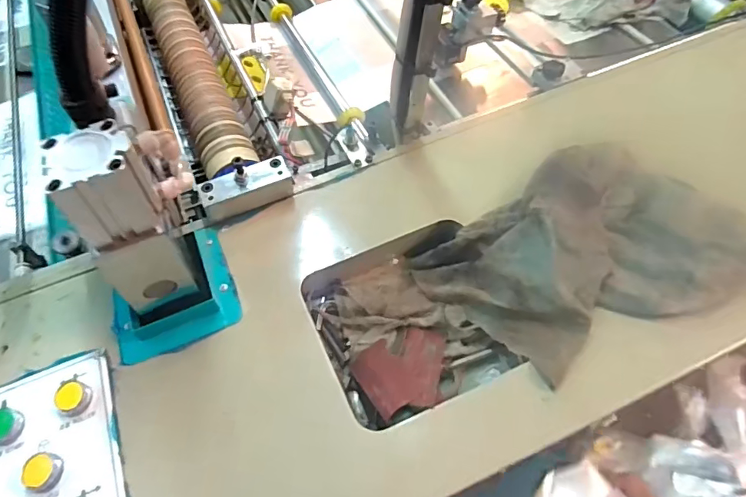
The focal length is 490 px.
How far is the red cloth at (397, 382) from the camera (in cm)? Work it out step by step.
Endpoints: (351, 377), (444, 337)
True size ≈ 9.5 cm
Apparent size = √((444 − 351)² + (377 − 337)²) = 101 px
Distance = focal length × true size / apparent size = 490 × 9.5 / 101 = 46.1 cm
